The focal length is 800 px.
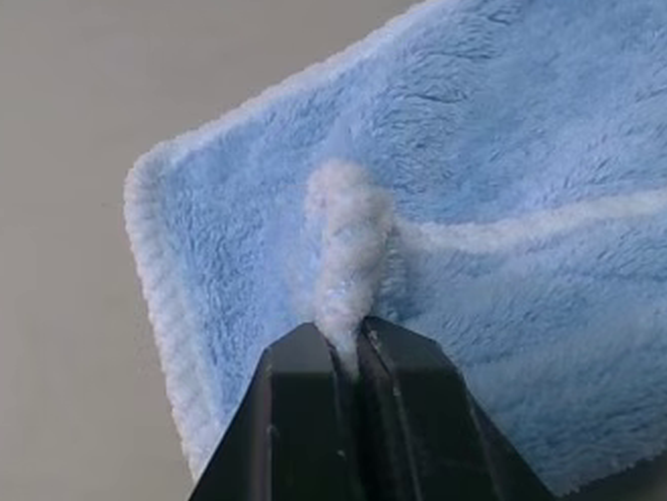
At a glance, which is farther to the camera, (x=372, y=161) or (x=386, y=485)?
(x=372, y=161)

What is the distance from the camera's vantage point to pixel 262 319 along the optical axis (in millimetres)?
123

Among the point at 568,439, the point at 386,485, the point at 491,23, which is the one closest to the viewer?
the point at 386,485

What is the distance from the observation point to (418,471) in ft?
0.219

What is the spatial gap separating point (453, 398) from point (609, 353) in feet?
0.158

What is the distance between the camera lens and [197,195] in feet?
0.467

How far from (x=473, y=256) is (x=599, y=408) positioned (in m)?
0.027

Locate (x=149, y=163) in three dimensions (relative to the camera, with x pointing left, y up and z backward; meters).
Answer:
(0.034, 0.016, -0.147)

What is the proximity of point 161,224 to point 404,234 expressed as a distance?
4.5 centimetres

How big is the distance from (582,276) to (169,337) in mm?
64

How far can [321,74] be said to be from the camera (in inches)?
6.01

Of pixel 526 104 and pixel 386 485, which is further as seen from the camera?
pixel 526 104

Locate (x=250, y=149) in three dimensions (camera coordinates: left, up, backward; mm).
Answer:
(15, 18, -146)

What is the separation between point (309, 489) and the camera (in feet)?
0.211

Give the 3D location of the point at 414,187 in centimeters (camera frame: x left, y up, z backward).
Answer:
(-1.3, 1.0, -13.6)

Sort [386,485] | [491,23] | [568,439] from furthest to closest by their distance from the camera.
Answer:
[491,23] > [568,439] > [386,485]

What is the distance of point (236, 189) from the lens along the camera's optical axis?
0.141 metres

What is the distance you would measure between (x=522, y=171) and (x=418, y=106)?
0.070ft

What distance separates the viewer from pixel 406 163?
138 millimetres

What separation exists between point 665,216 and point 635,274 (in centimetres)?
1.1

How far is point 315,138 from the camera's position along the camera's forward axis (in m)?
0.144

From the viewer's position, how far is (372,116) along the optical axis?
142 mm

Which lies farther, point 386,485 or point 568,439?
point 568,439
